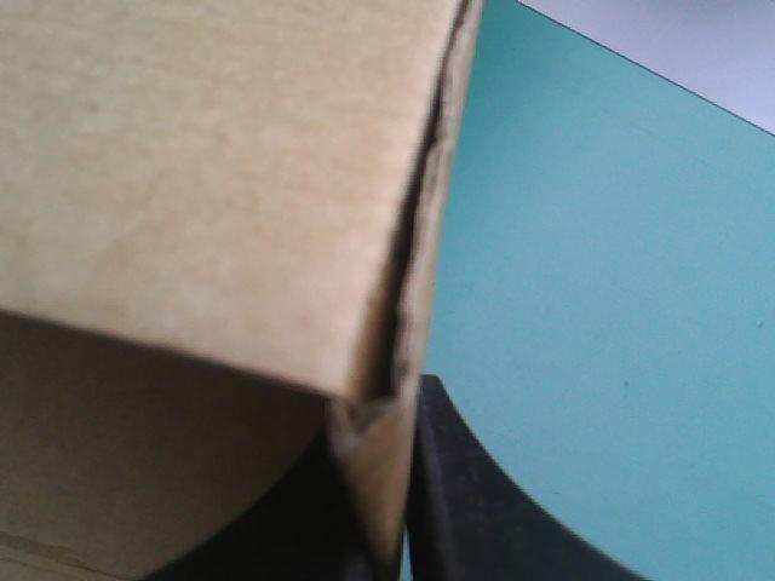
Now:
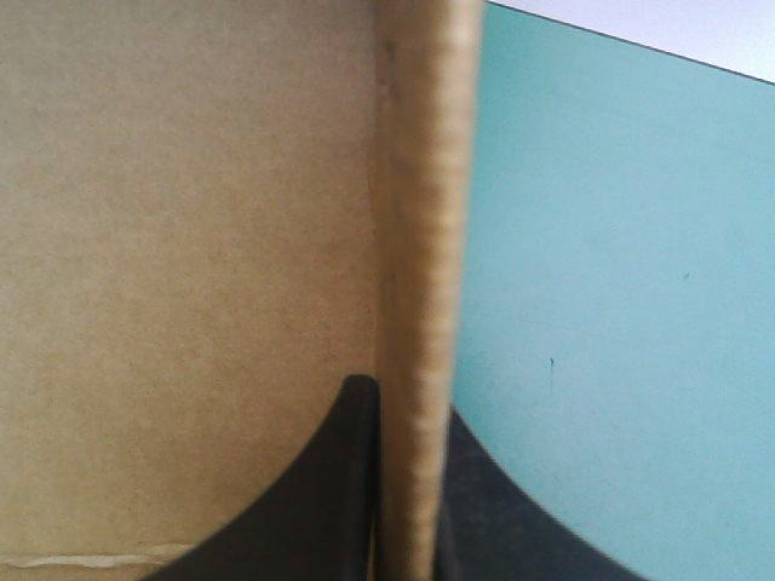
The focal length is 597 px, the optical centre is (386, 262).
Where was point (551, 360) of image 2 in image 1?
[625, 388]
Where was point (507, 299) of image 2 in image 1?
[583, 316]
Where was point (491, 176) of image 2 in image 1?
[572, 192]
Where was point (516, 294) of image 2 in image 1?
[592, 313]
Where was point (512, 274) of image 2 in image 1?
[589, 292]
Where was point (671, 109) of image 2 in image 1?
[747, 176]
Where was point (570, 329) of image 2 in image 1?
[647, 361]
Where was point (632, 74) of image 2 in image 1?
[712, 136]
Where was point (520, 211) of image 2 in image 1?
[600, 232]
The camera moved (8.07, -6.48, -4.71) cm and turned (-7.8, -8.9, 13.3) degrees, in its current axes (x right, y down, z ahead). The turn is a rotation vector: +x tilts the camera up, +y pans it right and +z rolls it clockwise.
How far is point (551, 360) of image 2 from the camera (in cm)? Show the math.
In image 1: (625, 388)
Lens distortion: small
With the camera's turn undone = (625, 388) rotated by (7.8, 8.9, -13.3) degrees = (751, 239)
Shift in x = 751 - 551 = 200 px
Pixels from centre = 751 - 386 = 365 px
Depth = (focal length · move right - pixels from centre · move ahead) / shift = (597 · 8.07 - 365 · (-4.71)) / 200 = (4817.79 - (-1719.15)) / 200 = 6536.94 / 200 = 32.7 cm
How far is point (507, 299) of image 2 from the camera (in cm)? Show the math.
In image 1: (583, 316)
Lens distortion: small
With the camera's turn undone = (583, 316) rotated by (7.8, 8.9, -13.3) degrees = (690, 175)
Shift in x = 690 - 507 = 183 px
Pixels from centre = 690 - 386 = 304 px
Depth = (focal length · move right - pixels from centre · move ahead) / shift = (597 · 8.07 - 304 · (-4.71)) / 183 = (4817.79 - (-1431.84)) / 183 = 6249.63 / 183 = 34.2 cm
